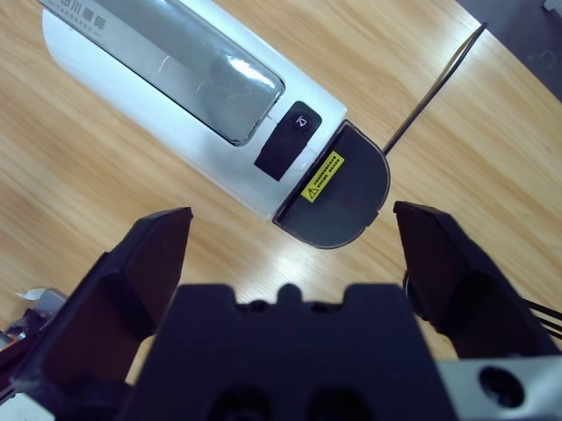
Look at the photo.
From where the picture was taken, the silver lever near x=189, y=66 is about 6.1 inches away.
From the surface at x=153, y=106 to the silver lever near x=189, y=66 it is 1.4 inches.
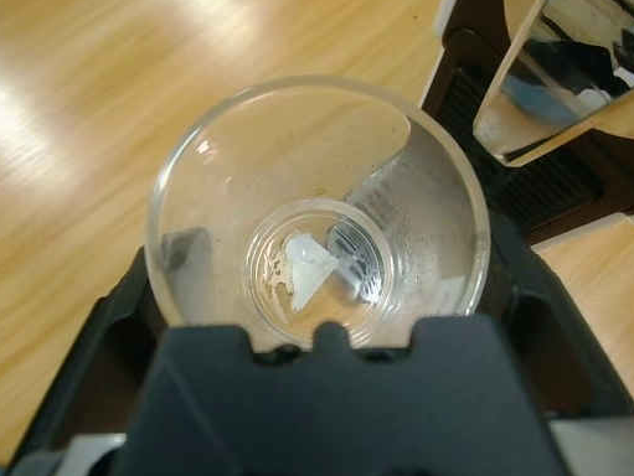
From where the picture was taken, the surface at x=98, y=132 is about 10.2 inches away.
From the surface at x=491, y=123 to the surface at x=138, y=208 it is 8.7 inches.
